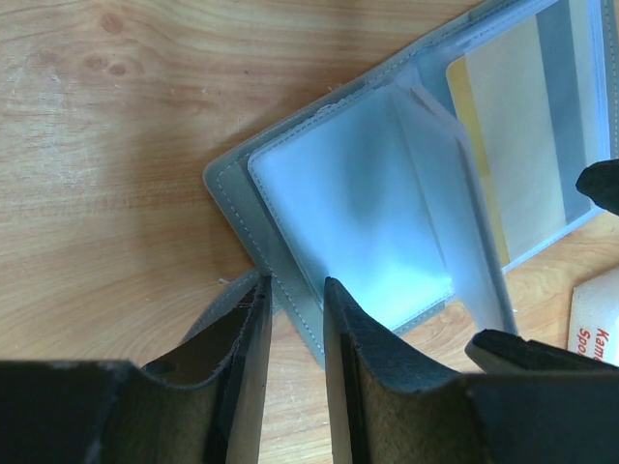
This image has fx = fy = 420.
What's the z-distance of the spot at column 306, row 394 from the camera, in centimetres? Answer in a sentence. Relative to the camera, the spot at column 306, row 394 sits at a depth of 17.9 centimetres.
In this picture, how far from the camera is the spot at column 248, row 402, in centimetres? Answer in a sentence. Measured from the camera, the spot at column 248, row 402 is 7.4 centimetres away.
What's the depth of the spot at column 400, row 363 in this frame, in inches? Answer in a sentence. The range from the camera to the spot at column 400, row 363 is 3.0 inches.
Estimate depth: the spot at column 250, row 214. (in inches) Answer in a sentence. From the viewpoint of this photo, the spot at column 250, row 214 is 5.4 inches away.
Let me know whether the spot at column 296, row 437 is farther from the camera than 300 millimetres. No
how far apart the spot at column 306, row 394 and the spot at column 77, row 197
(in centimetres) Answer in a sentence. The segment joining the spot at column 306, row 394 and the spot at column 77, row 197 has a length of 12.0 centimetres.
